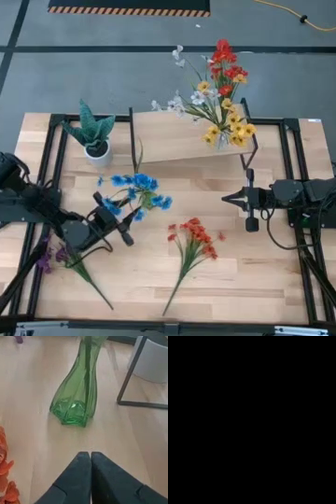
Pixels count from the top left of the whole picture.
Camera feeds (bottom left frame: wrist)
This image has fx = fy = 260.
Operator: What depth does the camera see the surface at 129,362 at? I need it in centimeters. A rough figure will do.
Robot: The camera sees the surface at 129,362 at a depth of 56 cm.
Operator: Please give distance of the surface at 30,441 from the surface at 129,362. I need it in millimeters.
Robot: The estimated distance from the surface at 129,362 to the surface at 30,441 is 330 mm.
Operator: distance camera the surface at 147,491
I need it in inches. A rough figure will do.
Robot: The depth of the surface at 147,491 is 3 in.
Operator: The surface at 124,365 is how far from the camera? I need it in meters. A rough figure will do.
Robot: In this image, the depth of the surface at 124,365 is roughly 0.57 m.
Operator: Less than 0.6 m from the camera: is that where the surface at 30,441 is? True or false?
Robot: true
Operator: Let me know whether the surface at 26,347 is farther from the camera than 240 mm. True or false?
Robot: true
